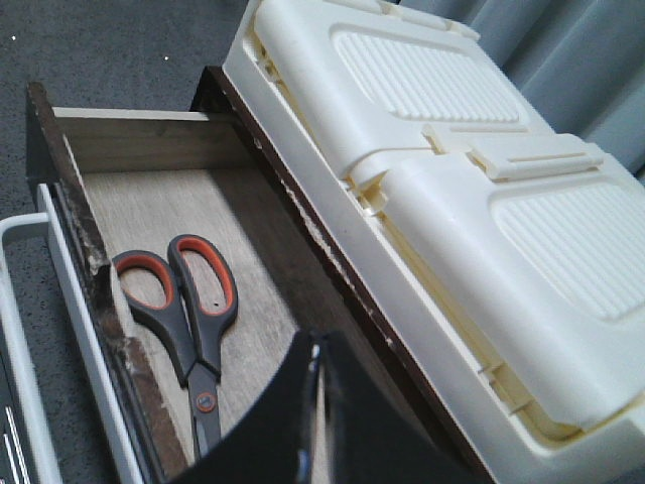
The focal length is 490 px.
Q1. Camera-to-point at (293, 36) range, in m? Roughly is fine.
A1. Approx. 0.30 meters

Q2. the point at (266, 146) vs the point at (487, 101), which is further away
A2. The point at (487, 101)

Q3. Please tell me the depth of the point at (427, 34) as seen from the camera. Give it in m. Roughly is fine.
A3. Approx. 0.41 meters

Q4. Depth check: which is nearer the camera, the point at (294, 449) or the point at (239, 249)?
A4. The point at (294, 449)

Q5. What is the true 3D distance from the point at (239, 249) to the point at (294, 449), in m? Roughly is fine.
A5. Approx. 0.30 meters

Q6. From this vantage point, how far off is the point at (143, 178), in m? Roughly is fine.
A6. Approx. 0.37 meters

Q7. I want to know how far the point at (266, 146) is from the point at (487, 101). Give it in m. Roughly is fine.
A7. Approx. 0.18 meters

